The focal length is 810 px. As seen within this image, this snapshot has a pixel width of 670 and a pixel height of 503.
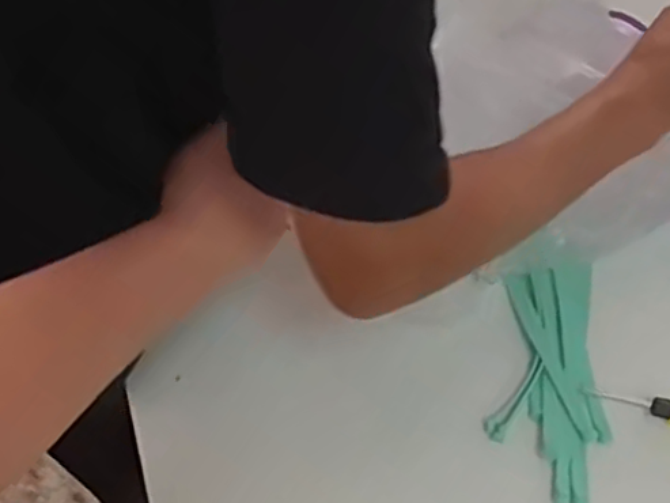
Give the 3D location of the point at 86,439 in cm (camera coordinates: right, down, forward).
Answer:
(-17.3, 13.2, 56.2)

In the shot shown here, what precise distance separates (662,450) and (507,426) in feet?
0.352

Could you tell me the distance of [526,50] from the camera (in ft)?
1.936

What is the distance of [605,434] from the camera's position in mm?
554

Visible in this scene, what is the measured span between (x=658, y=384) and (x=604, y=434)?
0.188 feet

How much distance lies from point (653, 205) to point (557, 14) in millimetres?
165

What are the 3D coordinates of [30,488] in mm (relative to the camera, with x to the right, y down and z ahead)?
(-483, 379, 1283)

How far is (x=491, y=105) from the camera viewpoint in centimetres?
55.8

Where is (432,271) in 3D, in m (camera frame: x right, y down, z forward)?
(0.052, 0.011, 0.419)

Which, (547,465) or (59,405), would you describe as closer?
(59,405)

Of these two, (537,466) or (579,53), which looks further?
(579,53)

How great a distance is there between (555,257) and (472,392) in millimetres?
124

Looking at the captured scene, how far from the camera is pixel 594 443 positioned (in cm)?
55.2

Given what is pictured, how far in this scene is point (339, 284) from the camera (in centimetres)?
41.1

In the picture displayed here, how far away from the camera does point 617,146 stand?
48.3 centimetres

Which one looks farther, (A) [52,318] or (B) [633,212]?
(B) [633,212]

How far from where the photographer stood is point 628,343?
0.586 meters

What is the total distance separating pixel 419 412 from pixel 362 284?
7.52 inches

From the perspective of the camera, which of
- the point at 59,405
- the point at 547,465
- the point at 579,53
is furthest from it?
the point at 579,53

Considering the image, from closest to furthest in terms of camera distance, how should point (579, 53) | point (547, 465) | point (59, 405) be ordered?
point (59, 405) → point (547, 465) → point (579, 53)

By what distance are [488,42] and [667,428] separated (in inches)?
11.74

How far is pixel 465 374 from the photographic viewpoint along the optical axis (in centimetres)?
56.8

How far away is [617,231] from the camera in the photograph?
61.9 centimetres
